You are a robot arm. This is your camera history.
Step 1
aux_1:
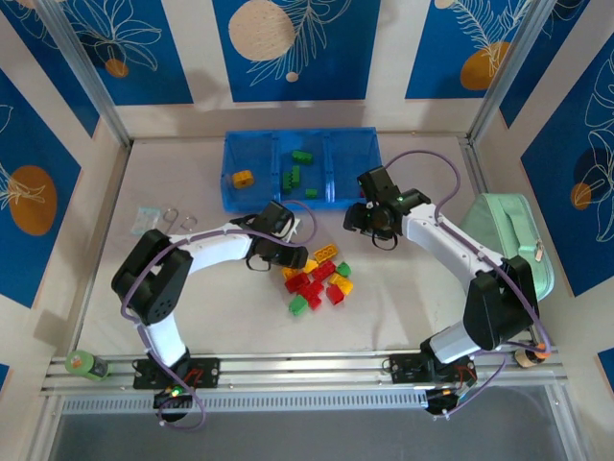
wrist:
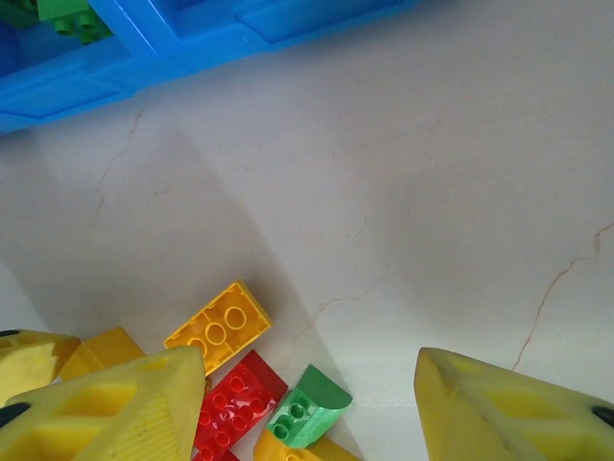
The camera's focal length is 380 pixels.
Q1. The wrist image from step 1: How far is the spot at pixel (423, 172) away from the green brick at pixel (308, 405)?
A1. 0.133 m.

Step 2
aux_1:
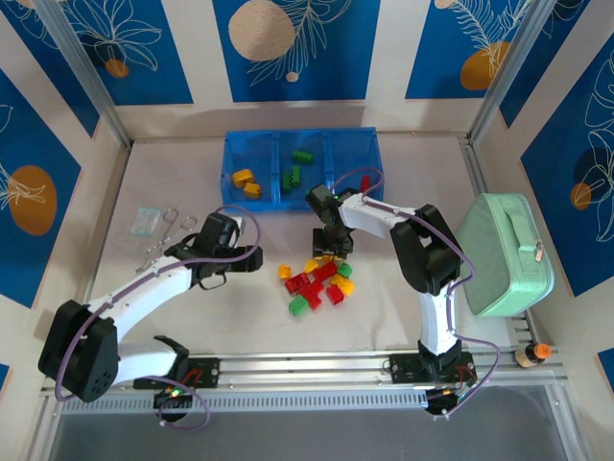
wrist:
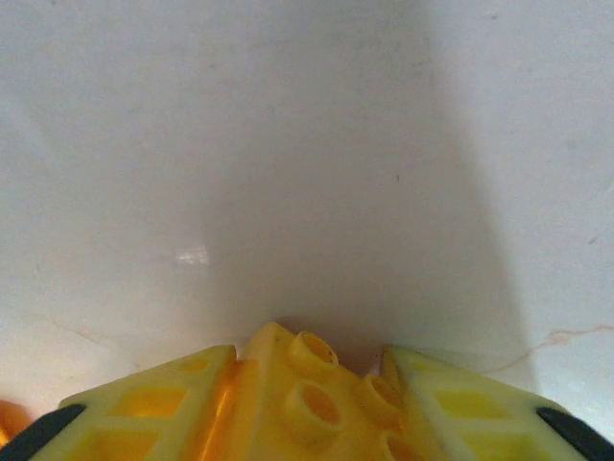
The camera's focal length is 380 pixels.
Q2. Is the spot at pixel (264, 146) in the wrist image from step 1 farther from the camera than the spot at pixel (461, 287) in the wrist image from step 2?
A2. Yes.

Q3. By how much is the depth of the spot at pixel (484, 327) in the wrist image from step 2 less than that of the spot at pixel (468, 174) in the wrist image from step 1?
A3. 0.105 m.

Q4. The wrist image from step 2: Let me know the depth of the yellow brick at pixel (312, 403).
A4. 0.068 m.

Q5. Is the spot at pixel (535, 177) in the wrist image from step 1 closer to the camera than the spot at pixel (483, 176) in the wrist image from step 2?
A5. No.

